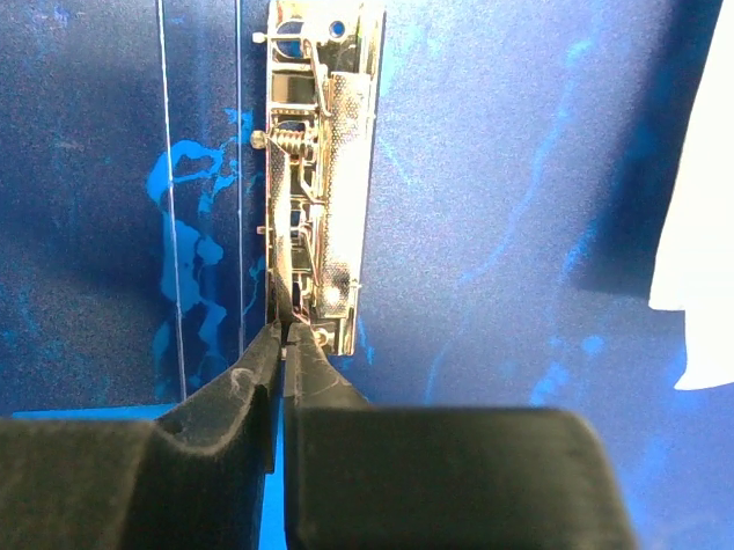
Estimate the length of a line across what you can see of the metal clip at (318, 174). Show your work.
True span ≈ 2.8 cm
Edges: (266, 170), (369, 179)
Span in the image = √((369 - 266)² + (179 - 170)²) = 103 px
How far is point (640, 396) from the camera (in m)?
0.188
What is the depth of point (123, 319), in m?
0.148
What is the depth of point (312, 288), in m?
0.149
